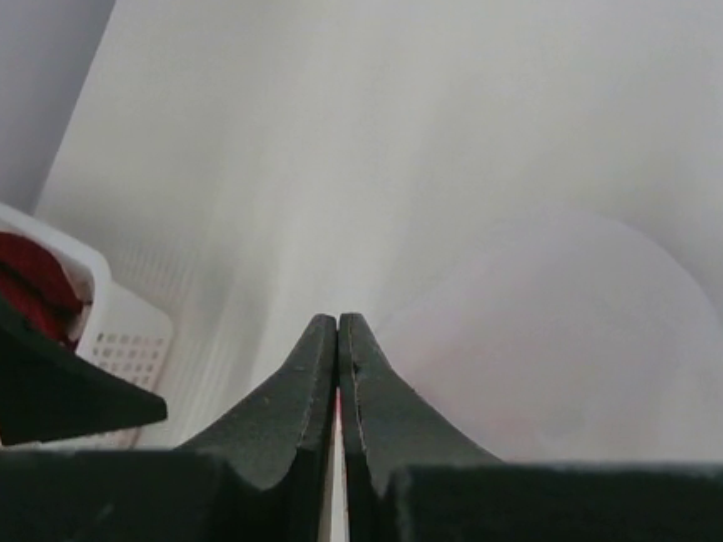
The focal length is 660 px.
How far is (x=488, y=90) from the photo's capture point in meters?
0.428

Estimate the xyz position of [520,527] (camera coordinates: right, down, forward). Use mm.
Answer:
(8, 13, 33)

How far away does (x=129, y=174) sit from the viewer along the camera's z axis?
622 millimetres

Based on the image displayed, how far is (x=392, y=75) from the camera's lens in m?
0.475

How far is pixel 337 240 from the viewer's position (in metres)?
0.467

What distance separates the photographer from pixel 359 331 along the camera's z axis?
5.18 inches

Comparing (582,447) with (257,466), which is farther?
(582,447)

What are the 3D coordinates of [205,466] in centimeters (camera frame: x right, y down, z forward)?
(-0.8, 1.0, 3.4)

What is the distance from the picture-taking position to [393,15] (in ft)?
1.601

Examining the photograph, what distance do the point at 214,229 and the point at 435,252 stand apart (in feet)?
0.681

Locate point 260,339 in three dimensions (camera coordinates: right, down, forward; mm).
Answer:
(-75, 50, 485)

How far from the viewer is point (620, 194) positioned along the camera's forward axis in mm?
366

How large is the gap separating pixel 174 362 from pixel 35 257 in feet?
0.513

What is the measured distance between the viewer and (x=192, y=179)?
22.45 inches

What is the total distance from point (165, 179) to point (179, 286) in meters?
0.109

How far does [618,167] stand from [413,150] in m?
0.138

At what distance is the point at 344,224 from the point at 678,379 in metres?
0.237

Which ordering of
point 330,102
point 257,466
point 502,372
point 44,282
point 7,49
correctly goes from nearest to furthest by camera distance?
point 257,466, point 502,372, point 330,102, point 44,282, point 7,49

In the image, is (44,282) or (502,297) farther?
(44,282)

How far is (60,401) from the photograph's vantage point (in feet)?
1.003

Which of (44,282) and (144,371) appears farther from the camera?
(44,282)

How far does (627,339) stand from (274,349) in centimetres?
24.2

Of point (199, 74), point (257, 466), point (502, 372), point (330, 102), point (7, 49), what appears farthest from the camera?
point (7, 49)
